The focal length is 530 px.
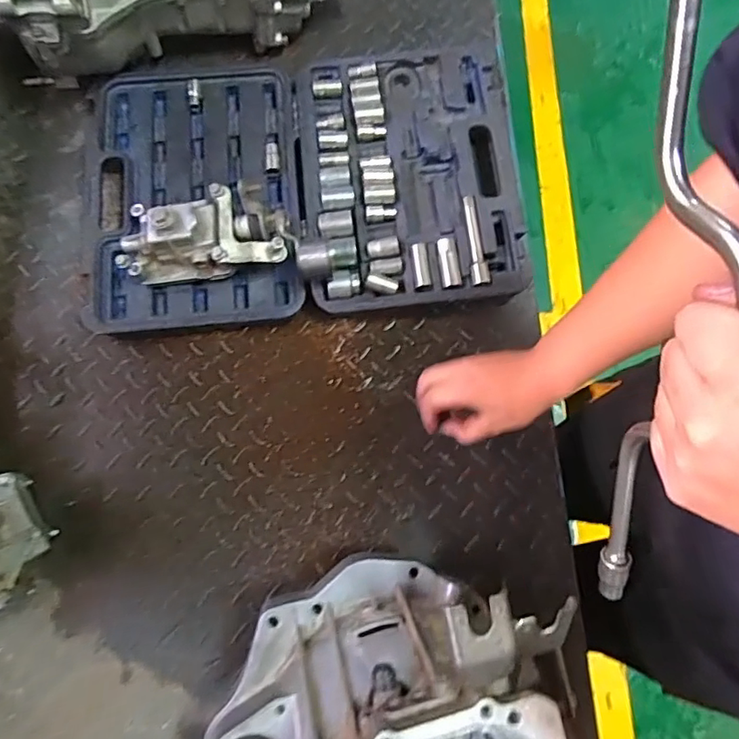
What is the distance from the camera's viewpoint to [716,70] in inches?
13.49

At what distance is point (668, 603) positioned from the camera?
52.2 centimetres

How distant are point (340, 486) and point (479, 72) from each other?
60.4cm

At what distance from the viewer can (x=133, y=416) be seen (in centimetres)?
66.6

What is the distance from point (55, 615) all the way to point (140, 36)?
0.745m

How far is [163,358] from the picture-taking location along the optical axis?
68.7 cm

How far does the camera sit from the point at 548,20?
1758mm

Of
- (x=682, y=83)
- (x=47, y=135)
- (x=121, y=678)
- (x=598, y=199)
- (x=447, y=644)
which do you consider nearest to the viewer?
(x=682, y=83)

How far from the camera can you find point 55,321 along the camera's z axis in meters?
0.690

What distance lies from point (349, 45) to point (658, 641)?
88.1 centimetres

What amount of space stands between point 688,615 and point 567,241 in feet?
4.008

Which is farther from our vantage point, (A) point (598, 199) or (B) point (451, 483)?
(A) point (598, 199)

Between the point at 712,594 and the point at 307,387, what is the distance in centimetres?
46.2

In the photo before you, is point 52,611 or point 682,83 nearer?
point 682,83

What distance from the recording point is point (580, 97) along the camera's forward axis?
1.670 meters

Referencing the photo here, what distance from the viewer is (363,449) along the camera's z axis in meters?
0.659

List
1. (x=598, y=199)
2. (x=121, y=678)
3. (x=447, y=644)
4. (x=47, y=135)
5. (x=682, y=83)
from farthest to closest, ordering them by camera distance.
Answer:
1. (x=598, y=199)
2. (x=47, y=135)
3. (x=121, y=678)
4. (x=447, y=644)
5. (x=682, y=83)

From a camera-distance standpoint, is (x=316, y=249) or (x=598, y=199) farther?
(x=598, y=199)

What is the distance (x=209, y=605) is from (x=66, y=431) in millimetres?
278

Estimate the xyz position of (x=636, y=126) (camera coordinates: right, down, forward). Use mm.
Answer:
(792, -722, 1585)

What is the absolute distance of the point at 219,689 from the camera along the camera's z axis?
22.83 inches

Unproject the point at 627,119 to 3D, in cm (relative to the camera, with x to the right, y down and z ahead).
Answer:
(77.3, -74.9, 159.9)

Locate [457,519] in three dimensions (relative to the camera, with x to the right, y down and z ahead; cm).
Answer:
(10.4, 17.8, 63.4)
